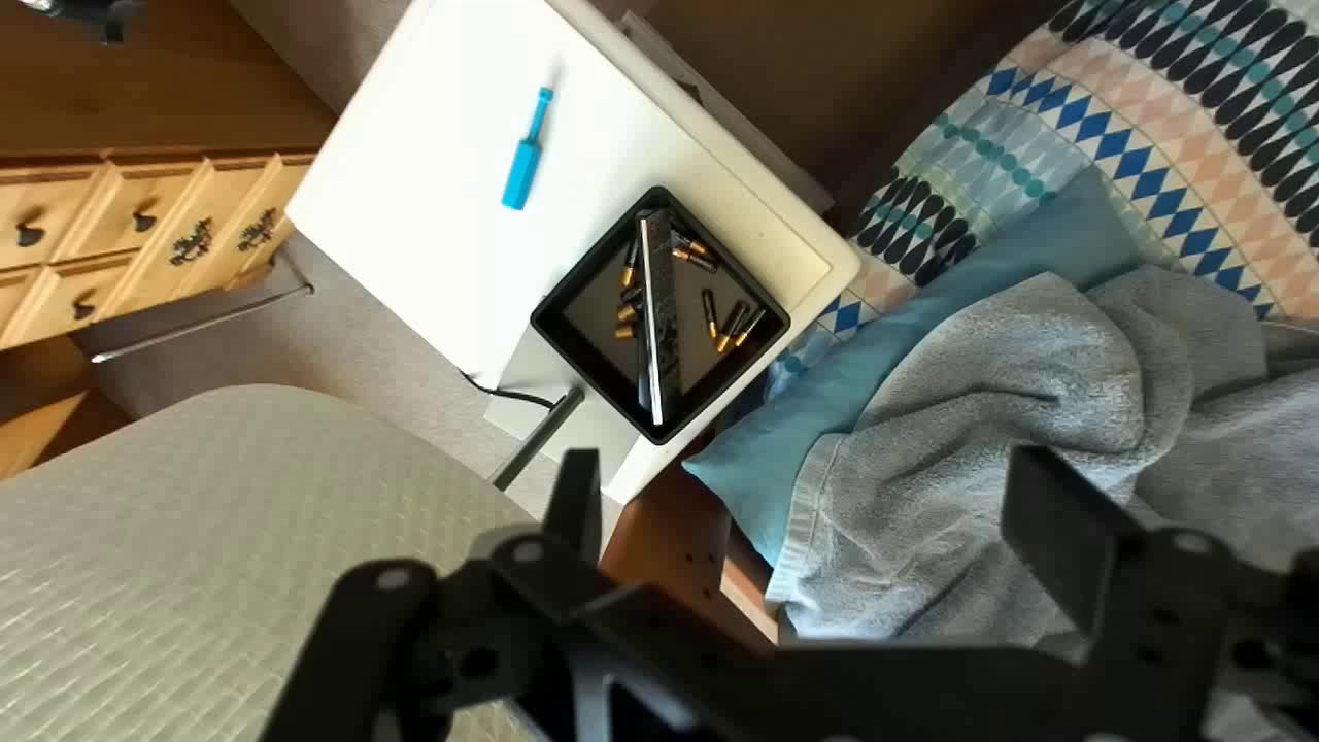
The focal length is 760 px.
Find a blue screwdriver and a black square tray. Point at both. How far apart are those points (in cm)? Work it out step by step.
Blue screwdriver: at (523, 169), depth ~ 68.9 cm
Black square tray: at (597, 381), depth ~ 69.4 cm
Difference across the image ~ 20.5 cm
Depth difference = 69.4 - 68.9 = 0.5 cm
Straight-line distance = sqrt(difference across the image**2 + depth difference**2) = sqrt(20.5**2 + 0.5**2) = 20.5 cm
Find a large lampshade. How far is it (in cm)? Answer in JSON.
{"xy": [258, 558], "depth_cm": 26.8}
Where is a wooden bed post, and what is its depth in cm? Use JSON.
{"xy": [665, 545], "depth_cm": 78.0}
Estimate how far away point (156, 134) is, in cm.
101.7
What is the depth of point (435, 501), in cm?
34.1
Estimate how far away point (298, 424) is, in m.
0.344
